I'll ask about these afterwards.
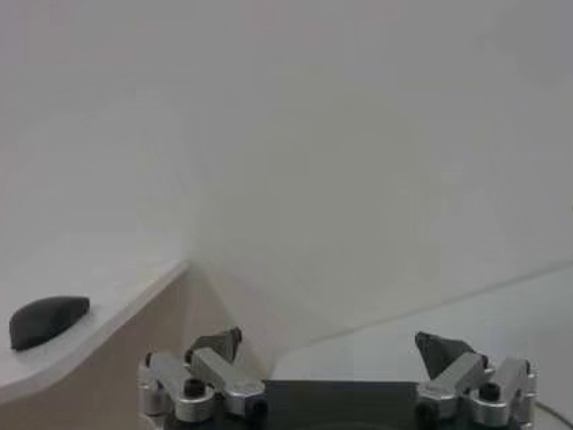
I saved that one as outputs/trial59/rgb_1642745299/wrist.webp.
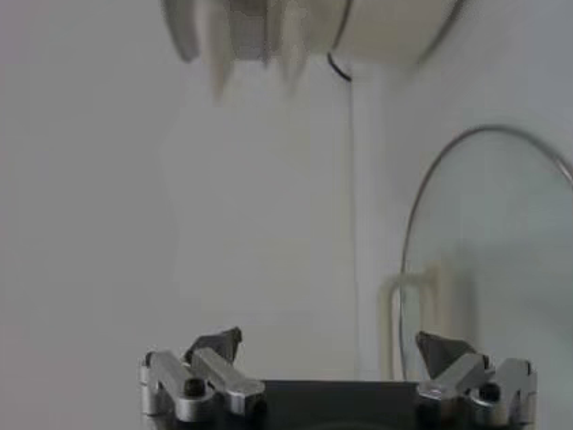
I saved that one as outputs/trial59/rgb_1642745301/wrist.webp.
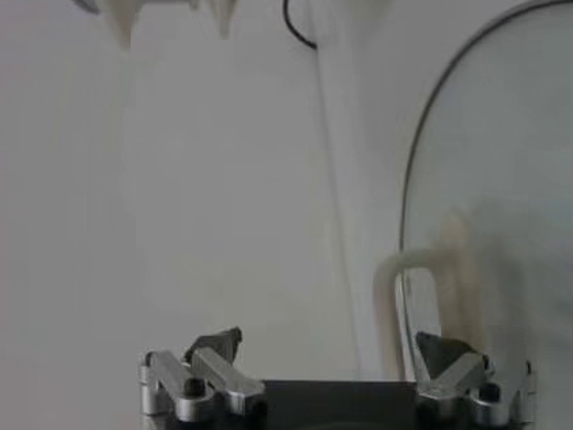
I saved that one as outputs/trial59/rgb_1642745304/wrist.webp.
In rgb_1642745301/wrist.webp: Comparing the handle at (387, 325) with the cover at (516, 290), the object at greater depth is the handle.
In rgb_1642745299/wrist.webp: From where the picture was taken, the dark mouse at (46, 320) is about 49.2 cm away.
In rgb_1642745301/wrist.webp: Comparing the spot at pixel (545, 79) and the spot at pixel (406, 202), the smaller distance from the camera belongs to the spot at pixel (545, 79).
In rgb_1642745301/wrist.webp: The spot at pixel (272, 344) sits 61.5 cm from the camera.
